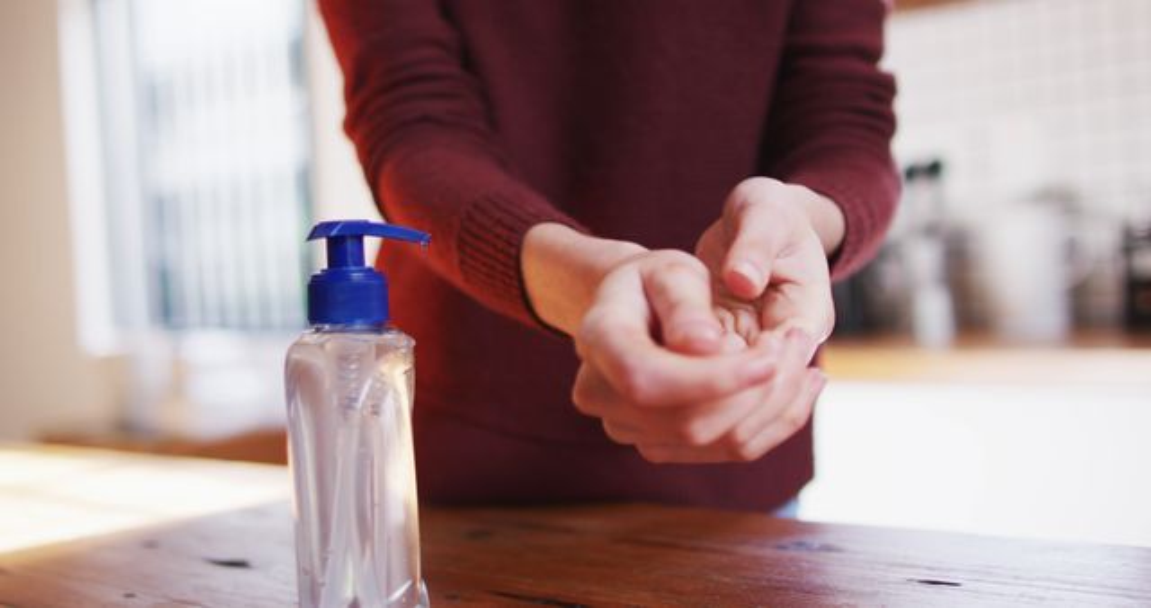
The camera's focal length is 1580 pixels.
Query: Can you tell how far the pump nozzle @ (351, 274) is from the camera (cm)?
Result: 68.6 centimetres from the camera.
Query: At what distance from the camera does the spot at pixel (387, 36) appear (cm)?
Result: Approximately 95.3 centimetres.
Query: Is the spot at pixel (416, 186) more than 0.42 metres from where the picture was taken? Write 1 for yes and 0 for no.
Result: 1
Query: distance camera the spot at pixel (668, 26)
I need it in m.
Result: About 1.023 metres.
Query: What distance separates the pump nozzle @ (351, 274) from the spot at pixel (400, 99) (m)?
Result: ~0.277 metres
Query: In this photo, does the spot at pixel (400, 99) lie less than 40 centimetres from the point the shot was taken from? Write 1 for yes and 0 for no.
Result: 0
